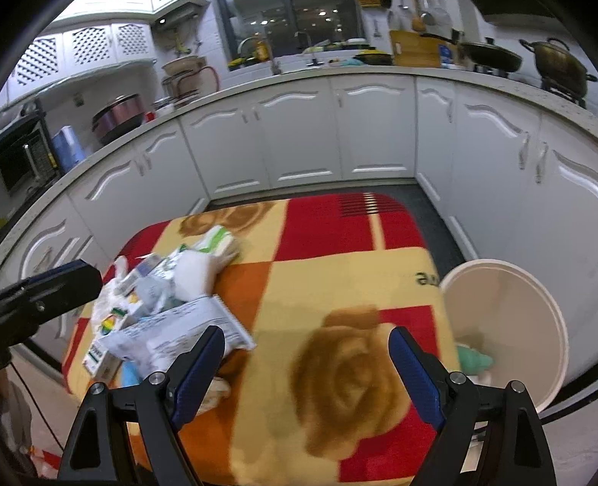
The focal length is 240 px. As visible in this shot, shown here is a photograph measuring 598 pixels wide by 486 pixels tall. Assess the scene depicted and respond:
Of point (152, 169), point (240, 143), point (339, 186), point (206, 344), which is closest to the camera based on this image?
point (206, 344)

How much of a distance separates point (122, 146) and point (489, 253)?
1521 millimetres

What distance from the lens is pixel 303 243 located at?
0.310m

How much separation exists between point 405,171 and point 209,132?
1220 millimetres

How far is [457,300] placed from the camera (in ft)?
1.100

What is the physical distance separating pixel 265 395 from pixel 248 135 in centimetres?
136.9

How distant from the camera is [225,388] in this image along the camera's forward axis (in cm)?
15.6

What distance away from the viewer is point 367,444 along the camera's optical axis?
4.77 inches

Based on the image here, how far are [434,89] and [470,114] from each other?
1.068 ft

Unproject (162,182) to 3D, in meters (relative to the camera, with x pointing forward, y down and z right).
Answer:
(1.088, -0.340, -0.727)

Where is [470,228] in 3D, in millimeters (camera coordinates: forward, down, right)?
(729, -72, 655)

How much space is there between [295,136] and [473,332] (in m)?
1.255

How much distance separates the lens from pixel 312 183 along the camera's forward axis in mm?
1452

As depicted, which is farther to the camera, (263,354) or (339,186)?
(339,186)

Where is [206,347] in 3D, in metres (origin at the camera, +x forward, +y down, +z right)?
(0.090, 0.044, -0.041)

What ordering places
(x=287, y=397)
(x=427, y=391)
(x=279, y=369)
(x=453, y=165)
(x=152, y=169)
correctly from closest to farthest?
(x=427, y=391)
(x=287, y=397)
(x=279, y=369)
(x=453, y=165)
(x=152, y=169)

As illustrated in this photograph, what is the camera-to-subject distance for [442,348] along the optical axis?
167 mm

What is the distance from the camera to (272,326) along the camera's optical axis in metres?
0.223

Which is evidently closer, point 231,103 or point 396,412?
point 396,412

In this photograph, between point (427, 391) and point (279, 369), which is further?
point (279, 369)

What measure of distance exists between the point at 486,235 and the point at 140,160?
4.862ft

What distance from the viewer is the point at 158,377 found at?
0.064 meters

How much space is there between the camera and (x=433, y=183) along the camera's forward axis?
3.465 feet
